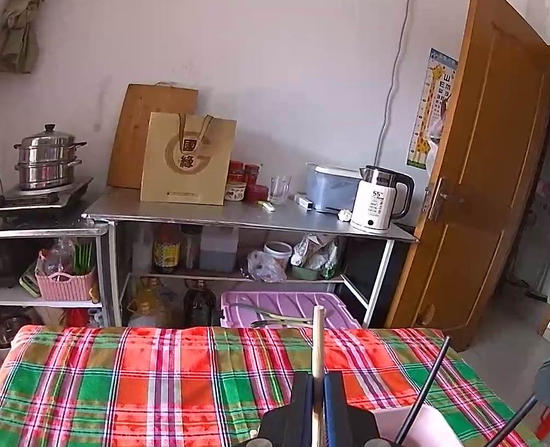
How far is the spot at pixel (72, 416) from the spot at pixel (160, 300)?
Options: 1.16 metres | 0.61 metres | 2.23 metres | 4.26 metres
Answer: 1.16 metres
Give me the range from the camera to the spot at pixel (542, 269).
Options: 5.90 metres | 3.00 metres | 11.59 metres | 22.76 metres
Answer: 3.00 metres
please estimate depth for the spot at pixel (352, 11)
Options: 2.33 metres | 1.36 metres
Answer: 1.36 metres
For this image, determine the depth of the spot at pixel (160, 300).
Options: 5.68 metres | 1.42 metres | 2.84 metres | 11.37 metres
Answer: 1.42 metres
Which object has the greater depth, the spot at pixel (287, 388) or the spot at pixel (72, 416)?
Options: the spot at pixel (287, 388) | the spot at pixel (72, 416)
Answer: the spot at pixel (287, 388)
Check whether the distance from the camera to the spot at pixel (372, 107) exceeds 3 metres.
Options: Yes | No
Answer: No
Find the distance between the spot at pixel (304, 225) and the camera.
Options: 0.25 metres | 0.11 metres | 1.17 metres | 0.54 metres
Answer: 1.17 metres
